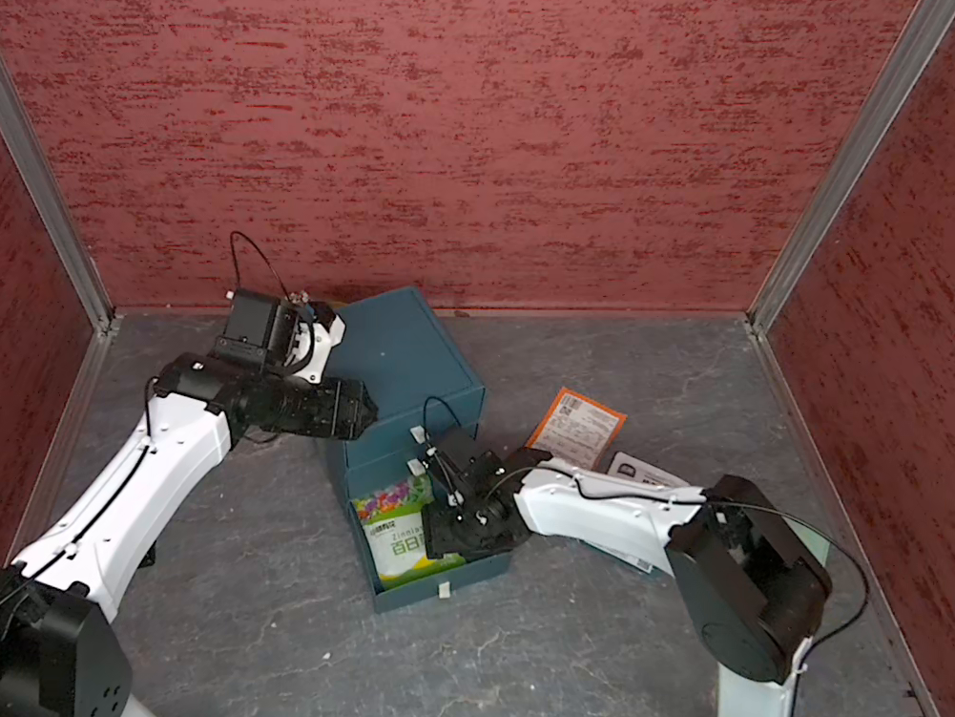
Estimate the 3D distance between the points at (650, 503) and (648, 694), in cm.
40.2
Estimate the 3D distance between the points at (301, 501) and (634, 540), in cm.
55.1
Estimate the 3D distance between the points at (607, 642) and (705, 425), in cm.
40.4
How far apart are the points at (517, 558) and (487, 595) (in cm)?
6.7
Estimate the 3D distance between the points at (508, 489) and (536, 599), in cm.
31.9
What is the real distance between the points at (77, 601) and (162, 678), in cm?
47.2
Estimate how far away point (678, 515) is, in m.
0.535
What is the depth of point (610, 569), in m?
0.934
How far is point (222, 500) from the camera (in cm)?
99.8
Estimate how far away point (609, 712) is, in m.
0.824
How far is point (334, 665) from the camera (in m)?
0.851
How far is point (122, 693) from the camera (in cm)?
48.2
